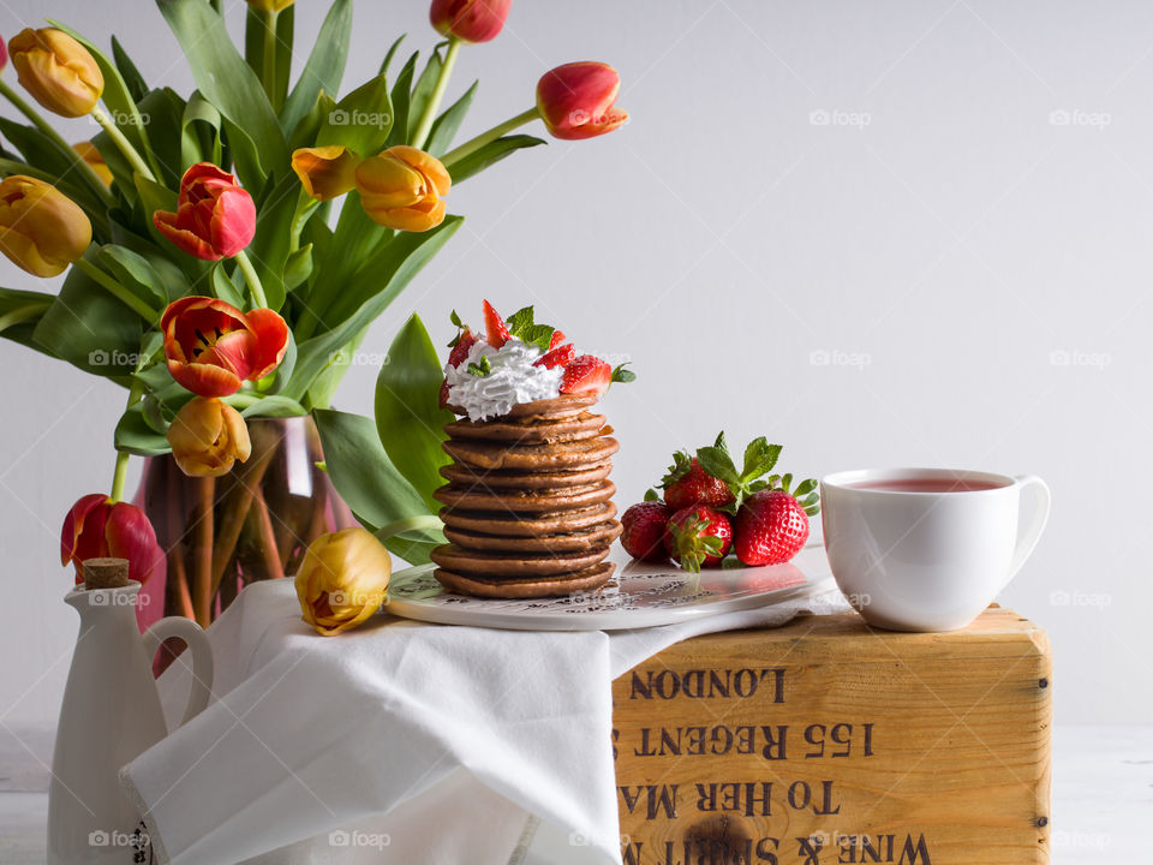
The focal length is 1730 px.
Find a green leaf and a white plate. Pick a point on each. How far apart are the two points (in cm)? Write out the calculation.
Green leaf: at (412, 410), depth ≈ 107.5 cm
White plate: at (620, 595), depth ≈ 97.6 cm
Offset in the image plane ≈ 16.5 cm
Depth offset = 107.5 - 97.6 = 9.9 cm
Total distance = √(offset in the image plane² + depth offset²) = √(16.5² + 9.9²) = 19.2 cm
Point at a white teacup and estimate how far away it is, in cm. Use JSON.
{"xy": [926, 541], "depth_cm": 90.4}
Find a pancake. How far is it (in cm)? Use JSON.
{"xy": [526, 584], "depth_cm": 95.8}
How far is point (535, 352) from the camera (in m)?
0.962
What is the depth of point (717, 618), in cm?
94.2
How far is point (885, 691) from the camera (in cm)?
92.3
